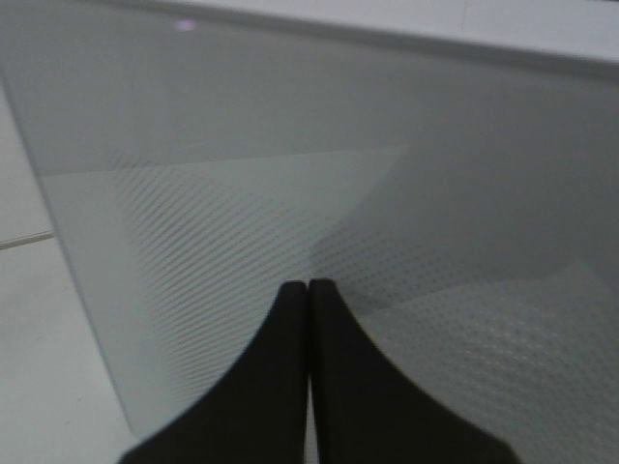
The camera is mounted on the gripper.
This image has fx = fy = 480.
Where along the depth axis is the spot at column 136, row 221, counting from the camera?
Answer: Around 15.8 centimetres
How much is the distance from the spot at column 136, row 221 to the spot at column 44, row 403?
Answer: Around 22.1 centimetres
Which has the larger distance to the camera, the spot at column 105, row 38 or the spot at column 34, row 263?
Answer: The spot at column 34, row 263
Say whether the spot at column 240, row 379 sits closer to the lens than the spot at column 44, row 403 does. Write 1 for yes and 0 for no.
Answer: 1
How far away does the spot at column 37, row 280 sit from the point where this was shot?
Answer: Around 39.6 centimetres
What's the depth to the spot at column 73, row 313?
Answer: Around 36.8 centimetres
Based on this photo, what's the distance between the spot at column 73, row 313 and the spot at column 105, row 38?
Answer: Around 30.0 centimetres
